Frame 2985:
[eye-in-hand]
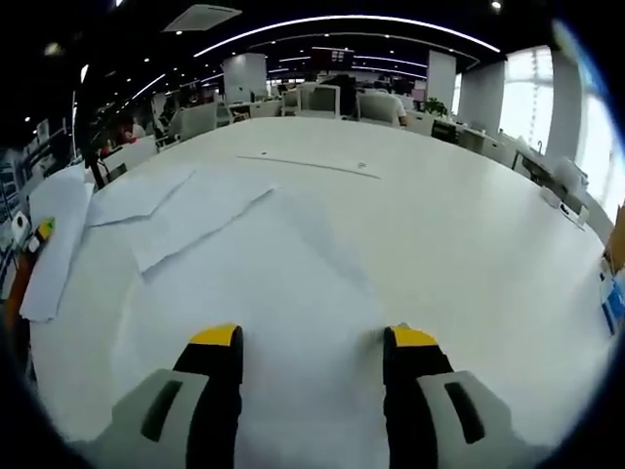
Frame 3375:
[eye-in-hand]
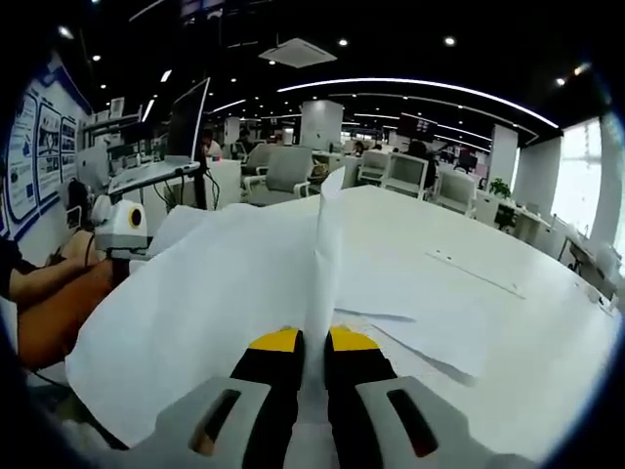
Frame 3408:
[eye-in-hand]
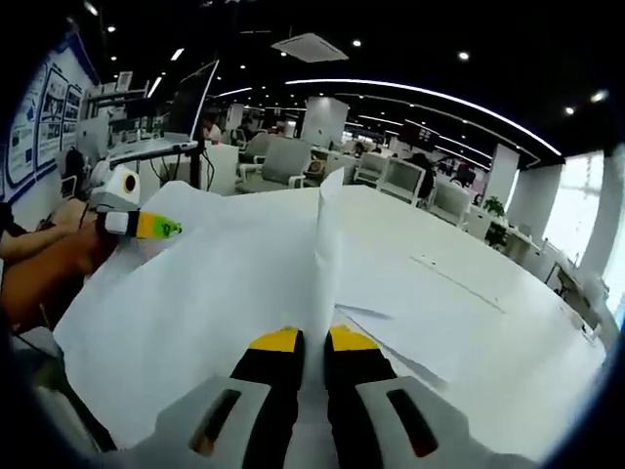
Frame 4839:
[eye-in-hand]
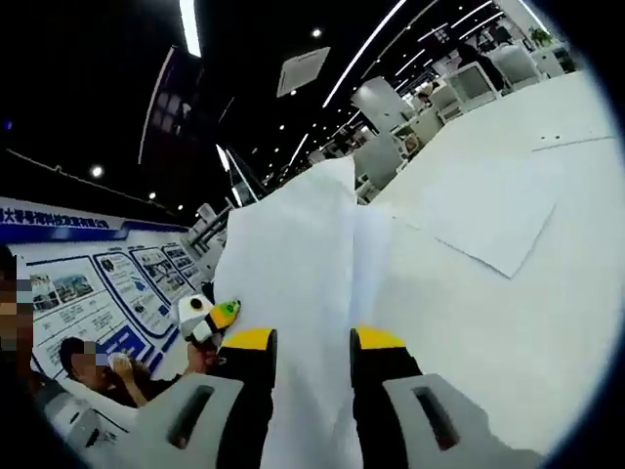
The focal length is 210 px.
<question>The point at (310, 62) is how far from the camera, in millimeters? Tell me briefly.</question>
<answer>Close to 2324 millimeters.</answer>
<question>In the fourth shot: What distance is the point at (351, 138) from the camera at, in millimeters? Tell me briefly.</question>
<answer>The depth is 4571 millimeters.</answer>
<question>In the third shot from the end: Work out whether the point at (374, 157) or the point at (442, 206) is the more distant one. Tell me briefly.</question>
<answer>The point at (374, 157) is deeper.</answer>
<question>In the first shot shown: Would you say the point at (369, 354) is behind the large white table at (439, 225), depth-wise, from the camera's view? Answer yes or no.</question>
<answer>No.</answer>
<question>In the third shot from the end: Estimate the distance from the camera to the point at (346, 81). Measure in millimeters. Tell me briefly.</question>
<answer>It's 3609 millimeters away.</answer>
